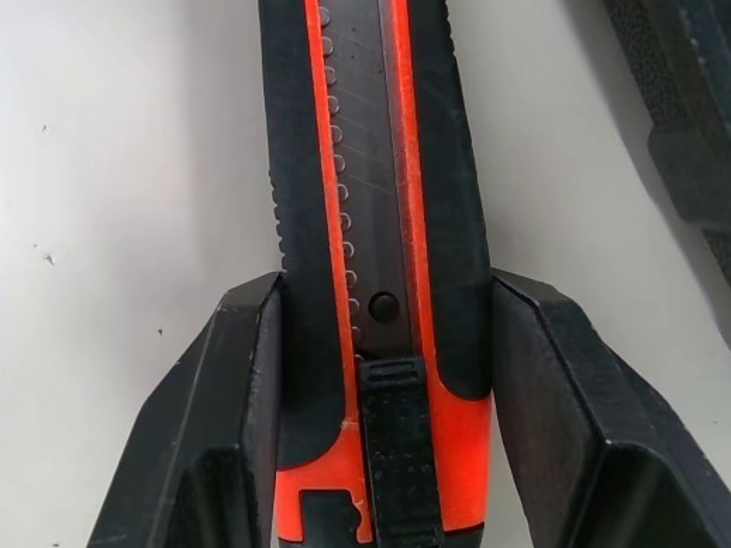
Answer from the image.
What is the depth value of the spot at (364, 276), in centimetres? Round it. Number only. 9
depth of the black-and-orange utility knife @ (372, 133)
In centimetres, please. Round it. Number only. 9
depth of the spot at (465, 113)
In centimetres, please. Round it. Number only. 9
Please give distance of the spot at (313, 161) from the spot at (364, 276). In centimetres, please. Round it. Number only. 2
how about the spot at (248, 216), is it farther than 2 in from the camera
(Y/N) Y.
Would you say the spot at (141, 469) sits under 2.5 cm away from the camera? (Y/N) N.
